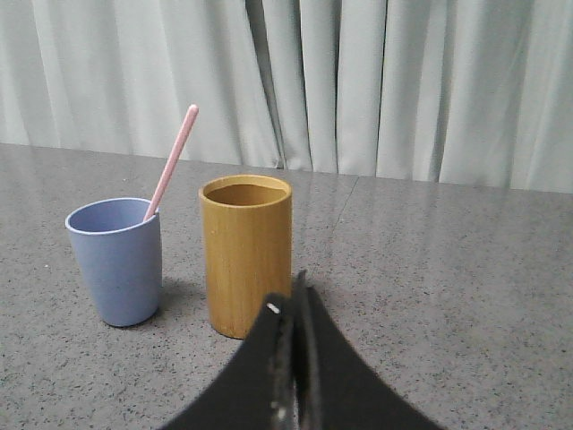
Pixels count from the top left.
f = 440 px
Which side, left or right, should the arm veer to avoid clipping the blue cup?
right

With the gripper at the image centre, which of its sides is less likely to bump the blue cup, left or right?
right

